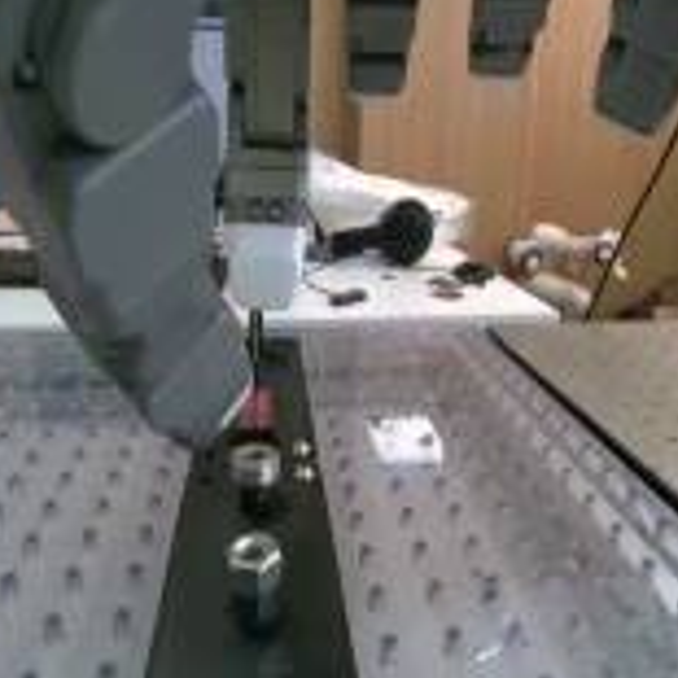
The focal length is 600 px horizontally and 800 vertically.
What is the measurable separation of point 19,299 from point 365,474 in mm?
764

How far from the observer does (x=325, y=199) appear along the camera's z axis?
1.227 meters

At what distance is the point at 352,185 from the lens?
1.231 m

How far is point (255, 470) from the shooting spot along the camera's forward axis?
0.928 ft

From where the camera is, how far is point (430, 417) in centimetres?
39.7

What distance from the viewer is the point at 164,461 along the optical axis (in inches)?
13.45

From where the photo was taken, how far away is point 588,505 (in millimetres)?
305

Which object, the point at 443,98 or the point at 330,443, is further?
the point at 443,98

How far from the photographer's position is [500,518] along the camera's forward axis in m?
0.296

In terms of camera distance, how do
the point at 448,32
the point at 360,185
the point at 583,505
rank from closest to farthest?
the point at 583,505 < the point at 360,185 < the point at 448,32

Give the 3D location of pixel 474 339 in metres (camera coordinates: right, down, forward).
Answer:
(0.125, 0.000, 0.548)

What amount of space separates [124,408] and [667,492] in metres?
0.332

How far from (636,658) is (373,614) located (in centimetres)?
9.7

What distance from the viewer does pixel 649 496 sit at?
1.026ft

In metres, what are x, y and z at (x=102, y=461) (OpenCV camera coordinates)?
(-0.131, 0.051, 0.342)

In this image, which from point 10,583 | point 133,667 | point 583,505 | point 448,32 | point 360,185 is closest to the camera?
point 133,667

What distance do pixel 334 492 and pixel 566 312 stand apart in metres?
2.616

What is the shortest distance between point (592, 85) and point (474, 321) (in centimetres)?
242.3

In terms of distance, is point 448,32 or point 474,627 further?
point 448,32

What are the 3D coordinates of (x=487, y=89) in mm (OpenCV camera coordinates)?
(703, -889, 2760)

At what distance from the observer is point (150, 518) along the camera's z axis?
29.4 cm

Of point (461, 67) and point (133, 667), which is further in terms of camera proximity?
point (461, 67)

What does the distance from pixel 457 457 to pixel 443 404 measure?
2.70 inches
